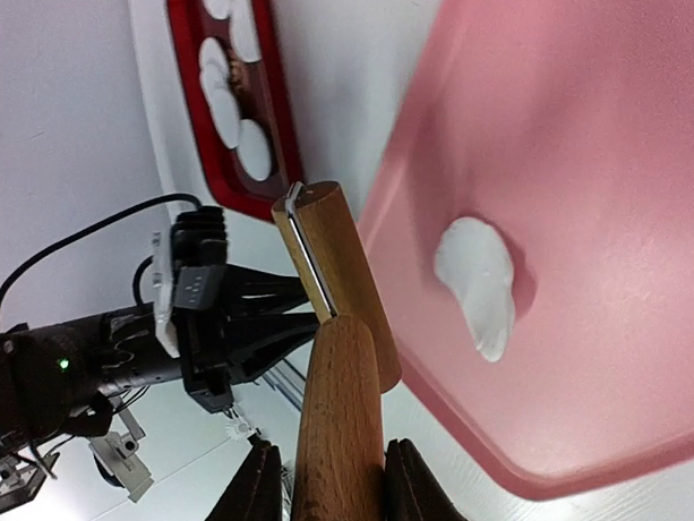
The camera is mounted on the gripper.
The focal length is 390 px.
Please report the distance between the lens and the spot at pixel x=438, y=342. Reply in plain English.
24.4 cm from the camera.

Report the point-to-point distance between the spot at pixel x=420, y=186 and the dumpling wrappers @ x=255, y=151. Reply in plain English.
Around 16.4 cm, point to point.

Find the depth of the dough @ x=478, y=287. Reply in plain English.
Estimated at 19.9 cm.

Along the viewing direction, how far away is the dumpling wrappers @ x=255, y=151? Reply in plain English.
Somewhere near 30.7 cm.

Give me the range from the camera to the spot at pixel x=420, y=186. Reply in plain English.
Roughly 20.1 cm from the viewpoint.

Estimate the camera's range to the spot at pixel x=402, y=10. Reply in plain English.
About 15.9 cm.

